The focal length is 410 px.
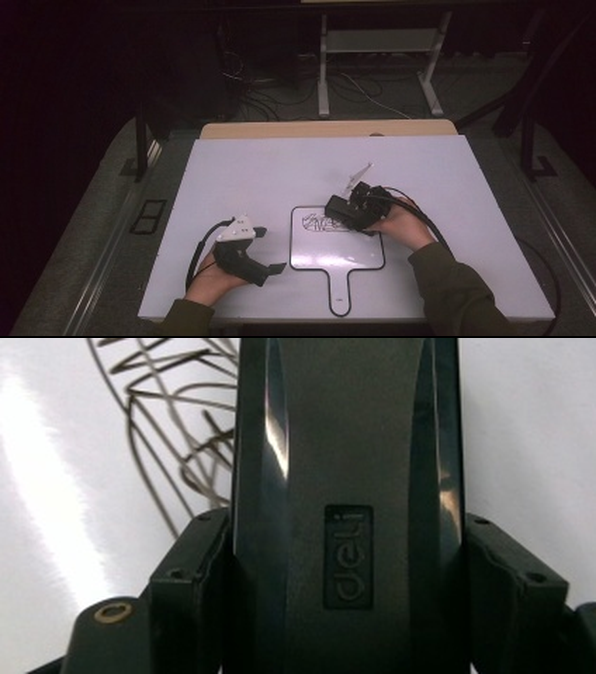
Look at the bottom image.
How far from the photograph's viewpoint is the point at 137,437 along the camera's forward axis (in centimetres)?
11.3

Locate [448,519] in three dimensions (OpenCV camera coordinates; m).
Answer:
(0.028, 0.002, 0.076)

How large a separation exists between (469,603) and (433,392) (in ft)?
0.130

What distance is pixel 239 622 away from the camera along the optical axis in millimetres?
74

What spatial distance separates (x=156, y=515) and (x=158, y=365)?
0.142ft

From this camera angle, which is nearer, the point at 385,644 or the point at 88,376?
the point at 385,644

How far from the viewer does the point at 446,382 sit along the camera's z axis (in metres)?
0.079

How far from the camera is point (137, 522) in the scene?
109mm

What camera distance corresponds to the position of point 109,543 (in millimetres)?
108

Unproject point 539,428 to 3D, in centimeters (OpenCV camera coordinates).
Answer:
(7.3, -2.4, 12.5)

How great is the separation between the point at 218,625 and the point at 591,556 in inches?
4.31

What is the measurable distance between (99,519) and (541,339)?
14.3 centimetres

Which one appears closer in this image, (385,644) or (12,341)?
(385,644)

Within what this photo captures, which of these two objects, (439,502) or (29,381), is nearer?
(439,502)

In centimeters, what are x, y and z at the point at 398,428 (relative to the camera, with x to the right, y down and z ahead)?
(1.8, -1.4, 7.7)

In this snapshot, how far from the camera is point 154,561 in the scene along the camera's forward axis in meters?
0.108

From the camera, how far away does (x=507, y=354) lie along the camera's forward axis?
0.128 metres

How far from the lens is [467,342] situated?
12.8 cm

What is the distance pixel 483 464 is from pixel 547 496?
0.021 meters

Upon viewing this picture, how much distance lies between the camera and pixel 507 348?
0.128 meters

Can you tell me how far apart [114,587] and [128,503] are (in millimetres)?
22
